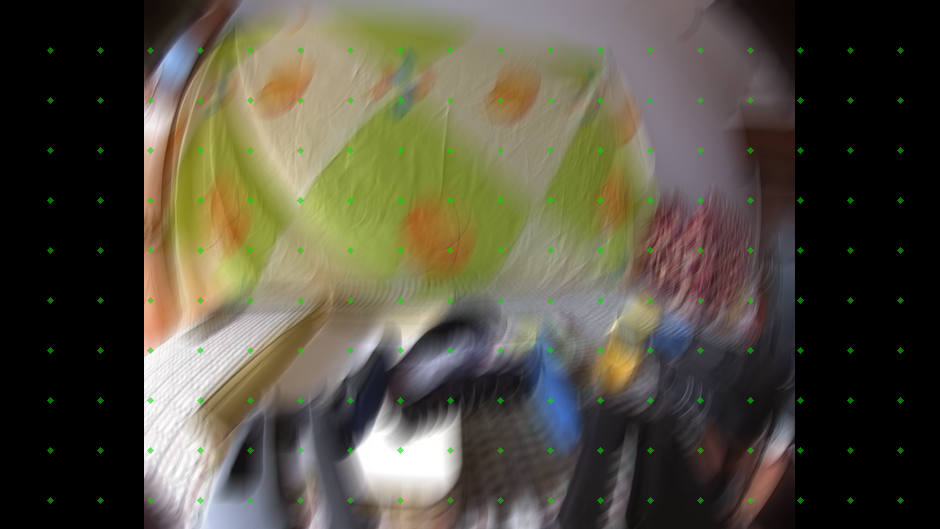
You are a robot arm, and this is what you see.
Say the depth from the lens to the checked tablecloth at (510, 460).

14.6 cm.

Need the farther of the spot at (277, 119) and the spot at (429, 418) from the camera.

The spot at (277, 119).

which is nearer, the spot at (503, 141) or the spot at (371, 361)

The spot at (371, 361).

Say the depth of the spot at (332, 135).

40.2 cm.

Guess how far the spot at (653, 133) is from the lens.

64.8 cm.

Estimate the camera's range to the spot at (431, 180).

49.0 cm.

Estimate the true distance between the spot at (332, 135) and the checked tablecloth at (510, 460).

58.7 cm.

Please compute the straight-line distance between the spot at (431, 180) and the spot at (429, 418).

47.8 cm.

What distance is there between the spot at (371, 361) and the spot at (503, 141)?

56.8 cm.

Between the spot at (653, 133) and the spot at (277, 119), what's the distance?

123.5 cm.

